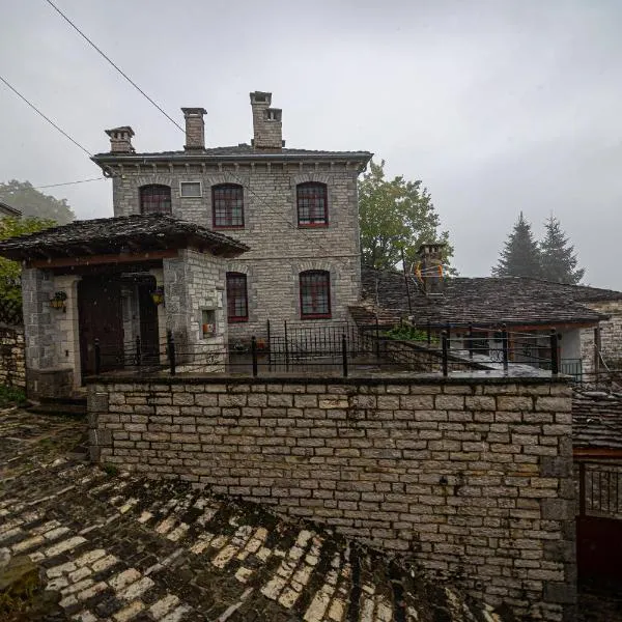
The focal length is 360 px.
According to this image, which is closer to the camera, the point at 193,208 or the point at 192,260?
the point at 192,260

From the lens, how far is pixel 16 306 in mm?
10703

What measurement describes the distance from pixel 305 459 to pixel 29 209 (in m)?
68.7

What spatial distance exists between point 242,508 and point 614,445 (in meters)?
5.61

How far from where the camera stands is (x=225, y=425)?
5.72 meters

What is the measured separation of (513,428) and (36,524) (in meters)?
6.35

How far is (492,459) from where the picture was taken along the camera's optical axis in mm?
5059

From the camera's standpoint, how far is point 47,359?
340 inches

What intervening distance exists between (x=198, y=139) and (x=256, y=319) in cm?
745

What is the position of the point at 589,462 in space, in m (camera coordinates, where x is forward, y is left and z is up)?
(5.63, -4.33, -2.36)

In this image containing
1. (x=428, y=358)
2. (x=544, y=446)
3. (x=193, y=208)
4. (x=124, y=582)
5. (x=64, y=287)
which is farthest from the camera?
(x=193, y=208)

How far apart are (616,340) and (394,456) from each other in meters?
15.1

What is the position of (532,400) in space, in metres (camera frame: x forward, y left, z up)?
(4.92, -3.01, -1.22)

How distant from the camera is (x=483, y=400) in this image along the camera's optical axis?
16.5ft

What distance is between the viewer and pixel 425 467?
5227 mm

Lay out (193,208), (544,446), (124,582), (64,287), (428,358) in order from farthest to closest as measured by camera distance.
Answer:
(193,208), (64,287), (428,358), (544,446), (124,582)

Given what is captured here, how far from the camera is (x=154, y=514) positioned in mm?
5094

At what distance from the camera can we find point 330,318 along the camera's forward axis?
13727 mm

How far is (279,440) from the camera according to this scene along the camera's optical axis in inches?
220

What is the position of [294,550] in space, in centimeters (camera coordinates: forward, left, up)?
(495, 22, -328)

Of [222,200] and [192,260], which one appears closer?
[192,260]

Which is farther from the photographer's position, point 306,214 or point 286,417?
point 306,214

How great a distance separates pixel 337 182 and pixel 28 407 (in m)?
11.7
